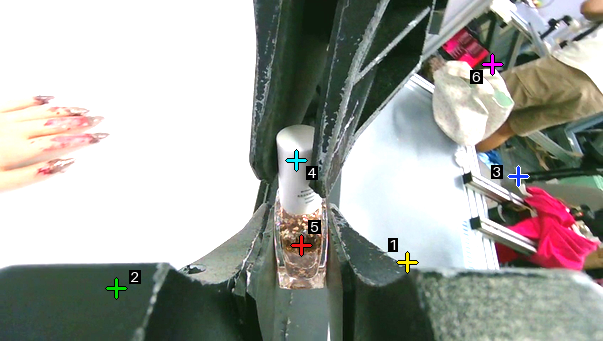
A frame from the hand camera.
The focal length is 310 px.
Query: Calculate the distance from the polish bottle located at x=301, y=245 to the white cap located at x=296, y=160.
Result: Approximately 0.035 metres
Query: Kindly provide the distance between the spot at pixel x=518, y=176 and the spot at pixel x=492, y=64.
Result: Approximately 1.048 metres
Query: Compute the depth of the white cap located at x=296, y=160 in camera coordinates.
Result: Approximately 0.101 metres
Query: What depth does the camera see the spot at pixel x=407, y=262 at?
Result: Approximately 0.574 metres
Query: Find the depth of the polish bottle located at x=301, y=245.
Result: Approximately 0.116 metres
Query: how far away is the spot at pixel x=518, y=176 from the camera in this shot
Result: Approximately 2.791 metres
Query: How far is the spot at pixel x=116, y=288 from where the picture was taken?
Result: Approximately 0.032 metres
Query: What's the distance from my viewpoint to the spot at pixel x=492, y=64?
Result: Approximately 2.515 metres
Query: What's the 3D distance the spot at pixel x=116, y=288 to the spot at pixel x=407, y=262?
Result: Approximately 0.602 metres
